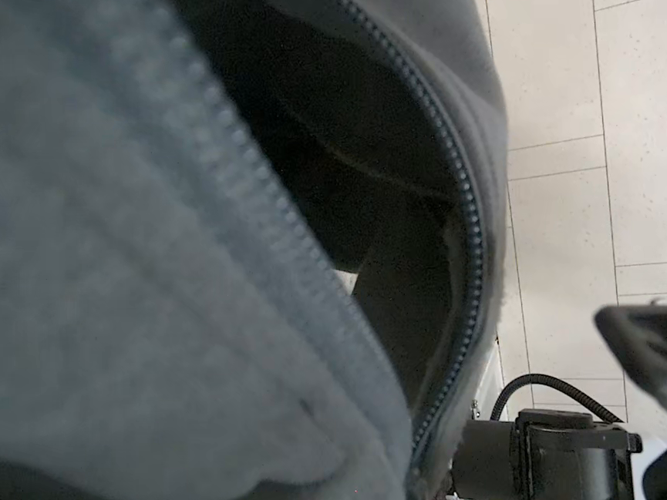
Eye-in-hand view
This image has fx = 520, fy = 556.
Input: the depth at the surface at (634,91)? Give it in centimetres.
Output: 59.5 centimetres or so.
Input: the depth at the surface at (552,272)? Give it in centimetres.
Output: 68.2 centimetres or so.
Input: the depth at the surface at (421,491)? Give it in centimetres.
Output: 9.7 centimetres or so.
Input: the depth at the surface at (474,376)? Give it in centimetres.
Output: 10.8 centimetres or so.
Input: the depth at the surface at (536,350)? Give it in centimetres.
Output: 71.4 centimetres or so.
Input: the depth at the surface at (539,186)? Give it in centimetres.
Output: 66.8 centimetres or so.
